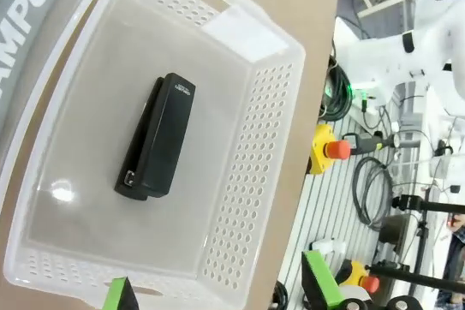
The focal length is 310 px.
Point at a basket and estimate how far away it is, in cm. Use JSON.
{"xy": [186, 246], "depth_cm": 32.7}
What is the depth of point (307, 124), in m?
0.43
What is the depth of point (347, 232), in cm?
73.3
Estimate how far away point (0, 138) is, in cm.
22.1
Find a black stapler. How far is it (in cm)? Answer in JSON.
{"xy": [150, 164], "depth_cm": 24.6}
